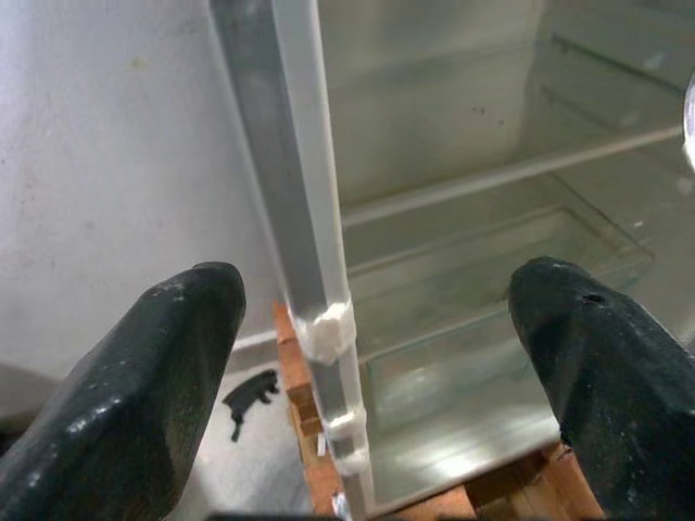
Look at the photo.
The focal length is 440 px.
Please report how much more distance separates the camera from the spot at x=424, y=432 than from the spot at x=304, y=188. Approximately 42.9 centimeters.
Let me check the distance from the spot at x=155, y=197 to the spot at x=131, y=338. roughly 63.0 centimeters
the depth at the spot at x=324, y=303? Roughly 22.6 centimeters.
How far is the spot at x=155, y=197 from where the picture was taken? It's 63.3 centimeters away.
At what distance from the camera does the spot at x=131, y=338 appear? 6.4 centimeters from the camera.
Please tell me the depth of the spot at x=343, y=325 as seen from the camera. Around 24.5 centimeters.
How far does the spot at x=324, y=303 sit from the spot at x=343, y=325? Somewhere around 2.5 centimeters.
